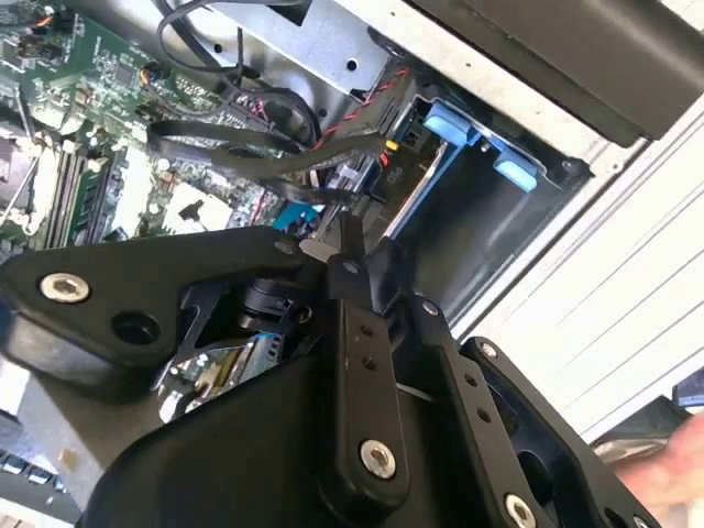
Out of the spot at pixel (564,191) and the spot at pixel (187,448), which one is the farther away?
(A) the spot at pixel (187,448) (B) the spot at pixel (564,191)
B

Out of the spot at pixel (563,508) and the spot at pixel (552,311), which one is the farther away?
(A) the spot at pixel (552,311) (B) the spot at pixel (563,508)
A

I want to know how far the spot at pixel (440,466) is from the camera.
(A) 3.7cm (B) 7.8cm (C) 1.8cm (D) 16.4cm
B

